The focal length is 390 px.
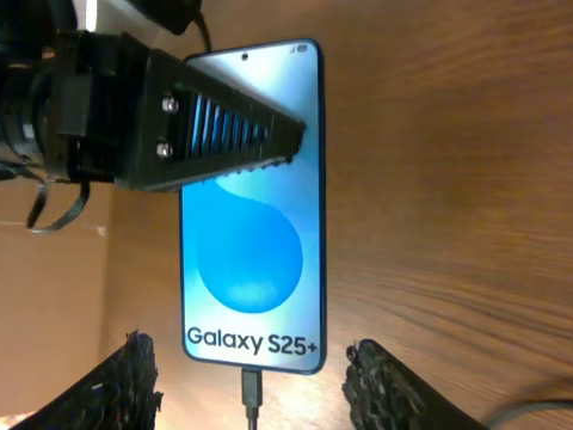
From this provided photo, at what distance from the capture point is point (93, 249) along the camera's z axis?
0.848 m

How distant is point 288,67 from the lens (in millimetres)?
188

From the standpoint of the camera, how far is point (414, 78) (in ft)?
0.942

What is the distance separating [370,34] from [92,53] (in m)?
0.236

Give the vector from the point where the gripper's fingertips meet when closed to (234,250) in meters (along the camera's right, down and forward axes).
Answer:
(-0.019, -0.017, 0.102)

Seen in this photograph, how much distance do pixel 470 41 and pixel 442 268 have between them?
14.8cm

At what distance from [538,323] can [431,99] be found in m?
0.154

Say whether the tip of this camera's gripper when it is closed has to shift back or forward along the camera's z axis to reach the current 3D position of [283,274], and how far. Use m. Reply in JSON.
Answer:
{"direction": "forward", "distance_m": 0.096}

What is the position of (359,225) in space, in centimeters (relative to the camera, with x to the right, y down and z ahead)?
(5.8, 0.8, 31.5)

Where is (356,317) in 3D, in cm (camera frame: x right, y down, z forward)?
(5.4, 8.0, 30.9)

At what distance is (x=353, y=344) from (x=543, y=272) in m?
0.144

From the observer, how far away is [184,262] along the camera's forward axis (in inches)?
8.00

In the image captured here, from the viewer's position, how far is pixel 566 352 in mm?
207

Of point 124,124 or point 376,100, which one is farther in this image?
point 376,100

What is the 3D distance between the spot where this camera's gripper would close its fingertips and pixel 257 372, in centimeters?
11.6

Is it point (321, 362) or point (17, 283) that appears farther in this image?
point (17, 283)

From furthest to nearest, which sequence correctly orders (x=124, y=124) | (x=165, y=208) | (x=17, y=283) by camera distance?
(x=17, y=283)
(x=165, y=208)
(x=124, y=124)

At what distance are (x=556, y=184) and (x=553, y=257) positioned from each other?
0.039 meters

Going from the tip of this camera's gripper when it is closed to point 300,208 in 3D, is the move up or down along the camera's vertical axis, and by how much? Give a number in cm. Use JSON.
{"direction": "up", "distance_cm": 3.8}

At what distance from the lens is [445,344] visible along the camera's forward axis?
254 millimetres

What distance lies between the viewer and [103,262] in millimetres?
860

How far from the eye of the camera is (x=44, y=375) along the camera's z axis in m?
0.792

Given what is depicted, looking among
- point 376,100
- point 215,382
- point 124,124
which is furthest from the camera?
point 215,382

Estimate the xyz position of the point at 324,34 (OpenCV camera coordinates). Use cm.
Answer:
(3.5, -17.0, 36.6)

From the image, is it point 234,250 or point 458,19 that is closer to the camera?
point 234,250

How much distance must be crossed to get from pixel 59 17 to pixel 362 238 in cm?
25.3

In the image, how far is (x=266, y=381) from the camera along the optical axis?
387 mm
